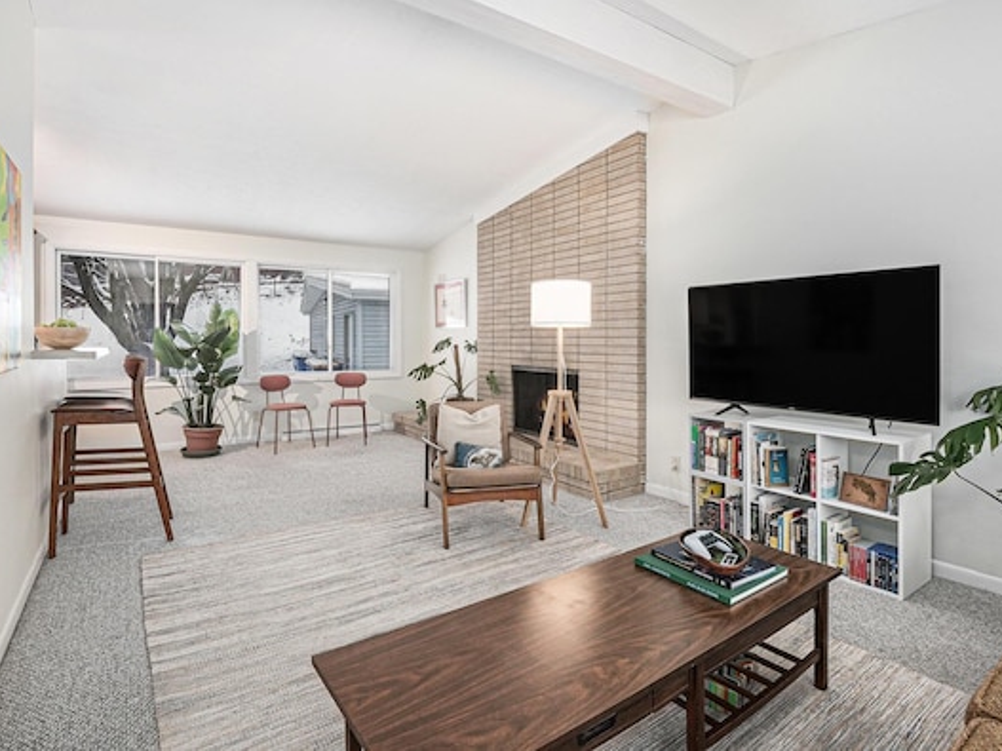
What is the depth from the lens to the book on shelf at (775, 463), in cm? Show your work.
Edges: (774, 444), (774, 486)
Actual size parallel to the image plane ≈ 23.3 cm
Size in the image = 486 - 444 = 42 px
Focal length ≈ 570 px
Distance from the camera = focal length · actual size / size in the image = 570 · 23.3 / 42 = 316.2 cm
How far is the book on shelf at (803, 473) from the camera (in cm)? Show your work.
Edges: (805, 447), (804, 494)
Actual size parallel to the image plane ≈ 24.5 cm
Size in the image = √((805 - 804)² + (494 - 447)²) = 47 px
Distance from the camera = focal length · actual size / size in the image = 570 · 24.5 / 47 = 297.1 cm
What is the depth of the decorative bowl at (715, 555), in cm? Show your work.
Edges: (681, 533), (746, 566)
Actual size parallel to the image plane ≈ 23.6 cm
Size in the image = √((746 - 681)² + (566 - 533)²) = 73 px
Distance from the camera = focal length · actual size / size in the image = 570 · 23.6 / 73 = 184.3 cm
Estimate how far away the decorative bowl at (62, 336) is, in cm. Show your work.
Edges: (35, 336), (88, 338)
Actual size parallel to the image plane ≈ 26.4 cm
Size in the image = √((88 - 35)² + (338 - 336)²) = 53 px
Distance from the camera = focal length · actual size / size in the image = 570 · 26.4 / 53 = 283.9 cm
